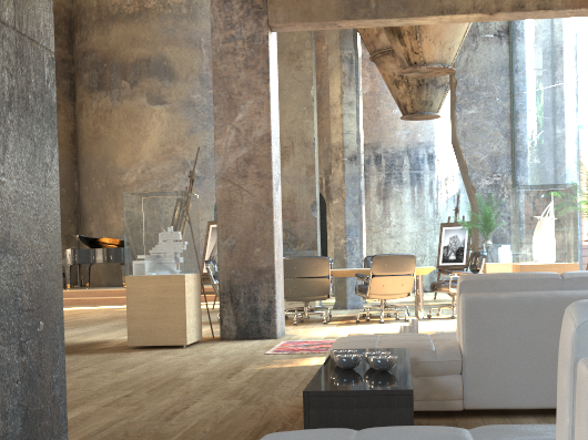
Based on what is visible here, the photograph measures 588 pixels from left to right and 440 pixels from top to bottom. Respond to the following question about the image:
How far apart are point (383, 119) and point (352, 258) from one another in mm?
8044

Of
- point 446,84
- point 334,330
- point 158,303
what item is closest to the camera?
point 158,303

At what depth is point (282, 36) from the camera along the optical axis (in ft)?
57.4

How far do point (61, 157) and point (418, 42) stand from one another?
13838mm

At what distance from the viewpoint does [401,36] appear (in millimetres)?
14696

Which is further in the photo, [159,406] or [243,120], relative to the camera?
[243,120]

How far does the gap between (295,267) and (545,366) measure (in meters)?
7.72

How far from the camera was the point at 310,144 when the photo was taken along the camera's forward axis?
57.0 feet

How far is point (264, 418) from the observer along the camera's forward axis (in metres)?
5.00

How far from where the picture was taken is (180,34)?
2444 cm

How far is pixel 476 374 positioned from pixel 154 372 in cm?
322

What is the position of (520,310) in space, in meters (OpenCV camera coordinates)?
(1.13, 0.45, 4.79)

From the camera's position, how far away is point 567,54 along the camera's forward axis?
1106 inches

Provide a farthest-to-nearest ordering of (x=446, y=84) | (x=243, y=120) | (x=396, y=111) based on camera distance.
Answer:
(x=396, y=111) > (x=446, y=84) > (x=243, y=120)

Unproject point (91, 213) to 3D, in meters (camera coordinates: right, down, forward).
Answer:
(-5.19, -0.15, 25.17)

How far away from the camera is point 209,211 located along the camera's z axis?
24424 mm

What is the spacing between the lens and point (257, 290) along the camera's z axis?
10.3 m

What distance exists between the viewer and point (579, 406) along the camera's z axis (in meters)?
1.63

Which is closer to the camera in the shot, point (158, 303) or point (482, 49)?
point (158, 303)

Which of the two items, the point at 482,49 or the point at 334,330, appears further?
the point at 482,49

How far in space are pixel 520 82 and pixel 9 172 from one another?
24283 millimetres

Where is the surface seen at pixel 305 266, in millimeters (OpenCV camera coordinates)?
(150, 598, 12383)

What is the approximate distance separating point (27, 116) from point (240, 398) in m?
2.75
